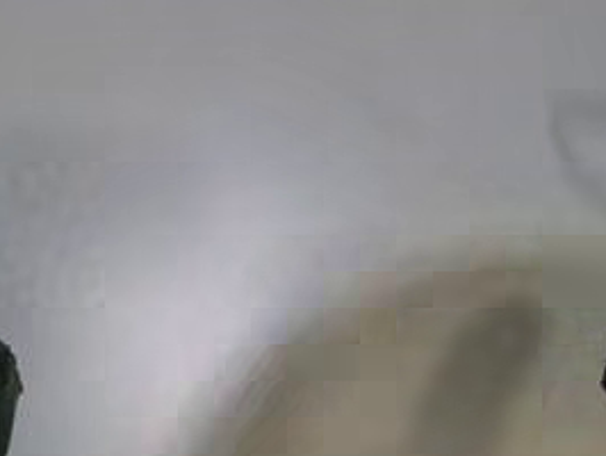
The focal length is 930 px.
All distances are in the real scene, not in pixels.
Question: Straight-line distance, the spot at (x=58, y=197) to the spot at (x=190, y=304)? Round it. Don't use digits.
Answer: Three centimetres.

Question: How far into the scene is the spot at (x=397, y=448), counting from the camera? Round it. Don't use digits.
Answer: Fifteen centimetres.

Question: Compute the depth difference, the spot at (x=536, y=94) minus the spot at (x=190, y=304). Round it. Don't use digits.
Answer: Nine centimetres.

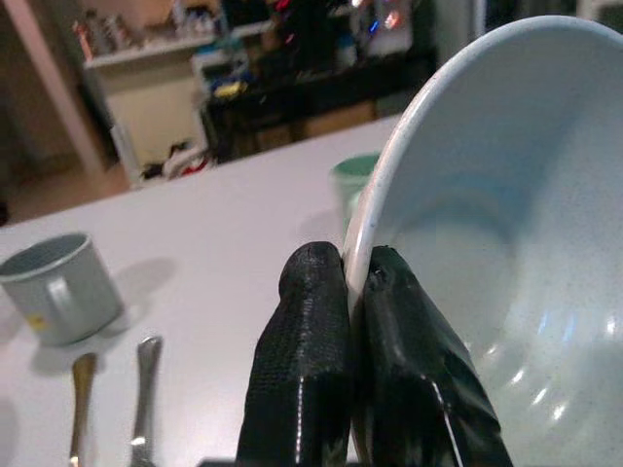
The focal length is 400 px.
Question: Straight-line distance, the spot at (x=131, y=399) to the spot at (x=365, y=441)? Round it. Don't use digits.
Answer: Twenty-eight centimetres.

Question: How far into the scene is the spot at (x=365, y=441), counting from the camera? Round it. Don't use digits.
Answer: Seven centimetres.

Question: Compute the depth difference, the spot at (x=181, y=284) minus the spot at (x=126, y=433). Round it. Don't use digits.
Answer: Sixteen centimetres.

